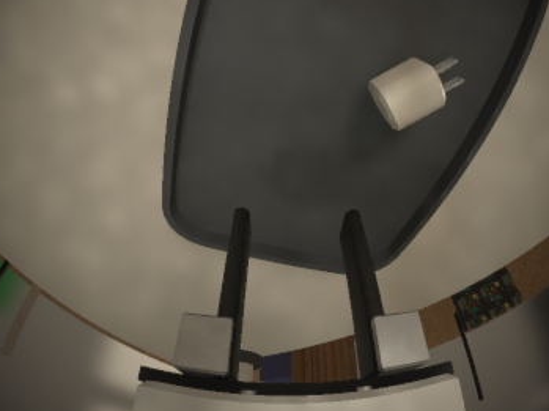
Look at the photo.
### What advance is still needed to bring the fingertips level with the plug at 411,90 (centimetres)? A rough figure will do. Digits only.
3

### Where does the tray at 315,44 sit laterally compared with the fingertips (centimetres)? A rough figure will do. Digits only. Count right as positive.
1

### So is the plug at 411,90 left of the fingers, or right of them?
right

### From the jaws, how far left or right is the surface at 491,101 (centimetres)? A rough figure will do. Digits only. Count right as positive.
14

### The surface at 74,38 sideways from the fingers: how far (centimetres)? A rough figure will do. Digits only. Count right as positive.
-15

